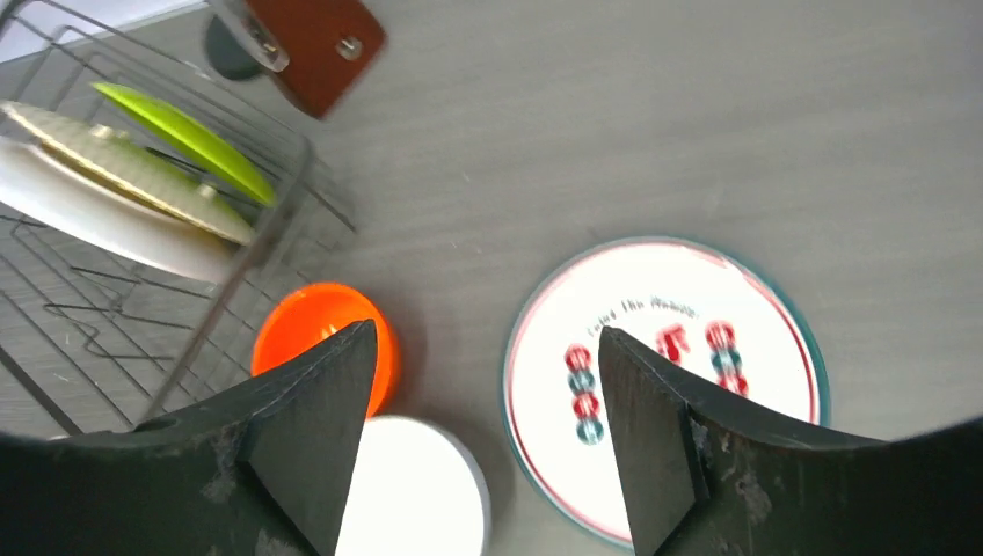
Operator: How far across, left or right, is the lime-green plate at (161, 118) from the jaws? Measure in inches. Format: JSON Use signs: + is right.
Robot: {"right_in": -8.8}
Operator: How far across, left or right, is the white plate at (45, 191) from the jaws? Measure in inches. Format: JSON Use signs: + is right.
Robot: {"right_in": -10.6}
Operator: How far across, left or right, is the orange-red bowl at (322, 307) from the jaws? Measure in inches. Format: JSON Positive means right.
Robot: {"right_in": -4.9}
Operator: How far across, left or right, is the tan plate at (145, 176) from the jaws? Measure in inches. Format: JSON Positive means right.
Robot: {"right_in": -9.2}
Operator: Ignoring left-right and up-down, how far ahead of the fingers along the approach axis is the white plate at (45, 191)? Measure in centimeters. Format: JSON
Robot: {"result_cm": 14.9}
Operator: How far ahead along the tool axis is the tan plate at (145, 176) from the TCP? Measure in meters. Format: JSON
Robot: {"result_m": 0.185}
